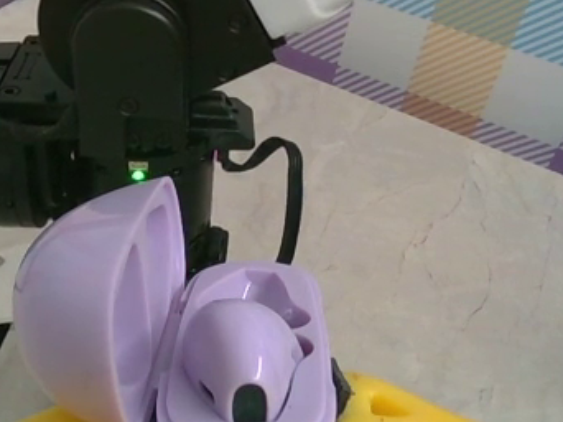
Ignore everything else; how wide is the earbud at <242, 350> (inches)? About 0.5 inches, judging by the image.
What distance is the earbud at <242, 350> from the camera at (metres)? 0.069 metres from the camera.
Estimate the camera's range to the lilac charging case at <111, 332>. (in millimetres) The lilac charging case at <111, 332> sits about 64 millimetres away.
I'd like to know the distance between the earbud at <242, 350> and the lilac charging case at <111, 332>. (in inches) Just about 0.6 inches.
